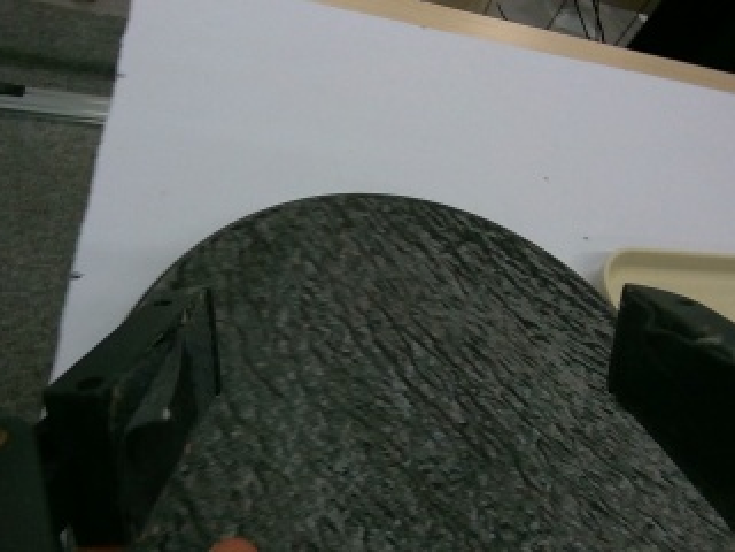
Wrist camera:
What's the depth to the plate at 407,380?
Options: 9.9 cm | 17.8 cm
17.8 cm
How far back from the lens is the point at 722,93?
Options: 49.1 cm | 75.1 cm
49.1 cm
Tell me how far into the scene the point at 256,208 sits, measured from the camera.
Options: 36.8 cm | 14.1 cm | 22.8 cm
22.8 cm
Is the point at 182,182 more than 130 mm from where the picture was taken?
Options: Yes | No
Yes
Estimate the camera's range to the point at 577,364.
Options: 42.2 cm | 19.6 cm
19.6 cm
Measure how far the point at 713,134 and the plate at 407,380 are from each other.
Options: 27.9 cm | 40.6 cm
40.6 cm
